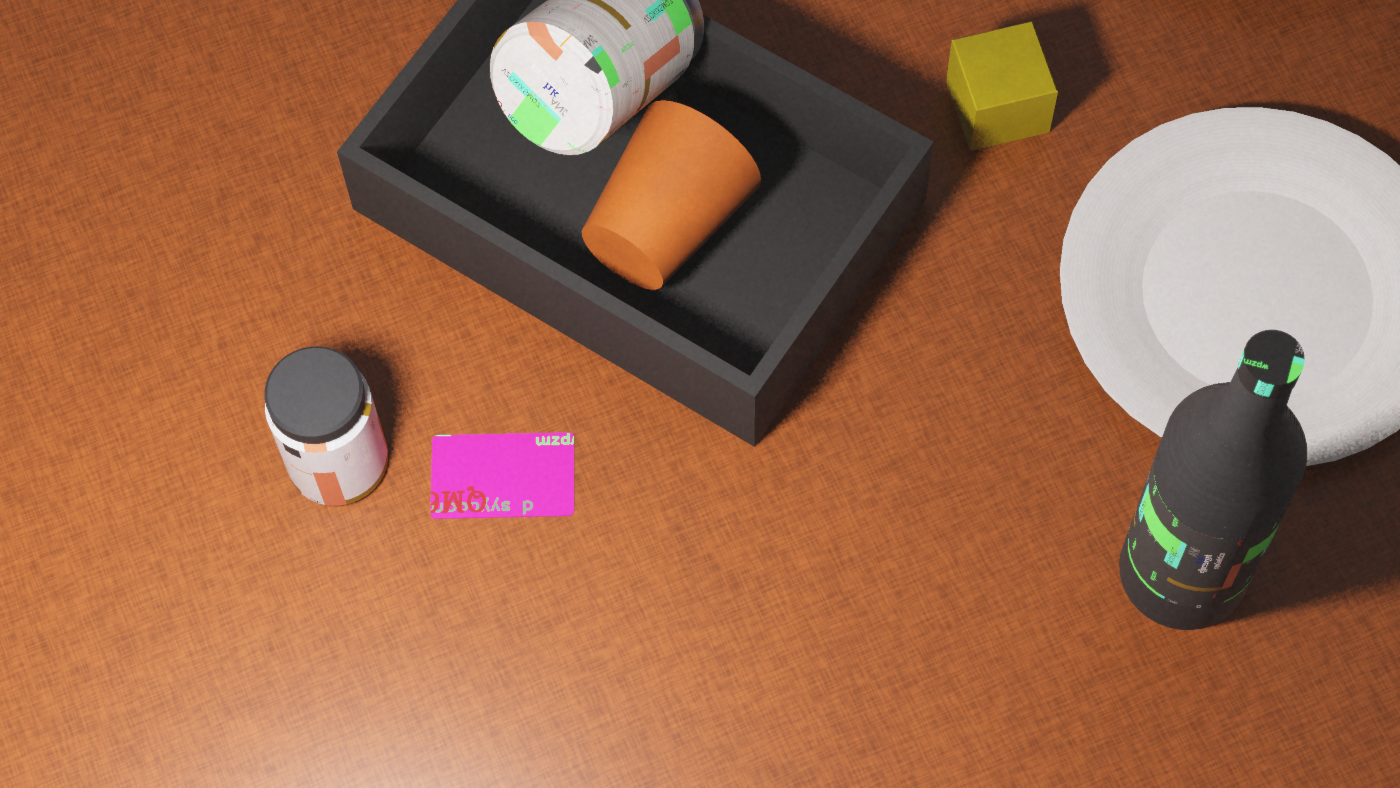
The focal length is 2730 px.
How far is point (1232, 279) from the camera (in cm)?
168.8
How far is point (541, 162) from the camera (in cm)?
173.0
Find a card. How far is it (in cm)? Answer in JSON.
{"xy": [502, 475], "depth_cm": 164.6}
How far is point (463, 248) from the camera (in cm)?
166.3
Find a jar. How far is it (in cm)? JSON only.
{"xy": [325, 425], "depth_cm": 154.4}
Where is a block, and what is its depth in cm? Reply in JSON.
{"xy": [1001, 85], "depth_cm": 169.0}
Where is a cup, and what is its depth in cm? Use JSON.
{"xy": [668, 194], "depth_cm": 163.4}
